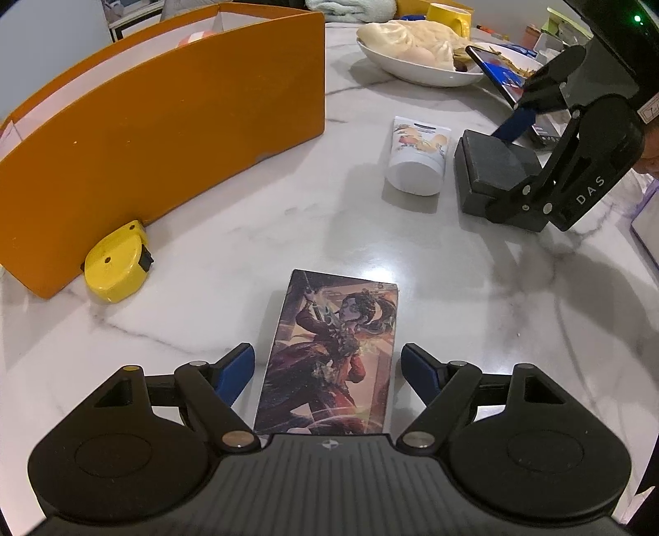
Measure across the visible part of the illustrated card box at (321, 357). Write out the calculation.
Real span ~ 5.7 cm
Opposite edges: (270, 351), (391, 367)
Span in the image = sqrt((391 - 270)**2 + (367 - 351)**2) = 122 px
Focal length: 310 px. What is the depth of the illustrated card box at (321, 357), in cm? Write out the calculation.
Depth = focal length * real span / span in the image = 310 * 5.7 / 122 = 14.5 cm
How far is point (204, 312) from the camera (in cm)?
17.5
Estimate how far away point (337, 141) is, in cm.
25.9
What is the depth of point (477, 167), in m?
0.194
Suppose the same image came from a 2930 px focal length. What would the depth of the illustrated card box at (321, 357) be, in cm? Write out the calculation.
Depth = focal length * real span / span in the image = 2930 * 5.7 / 122 = 136.9 cm
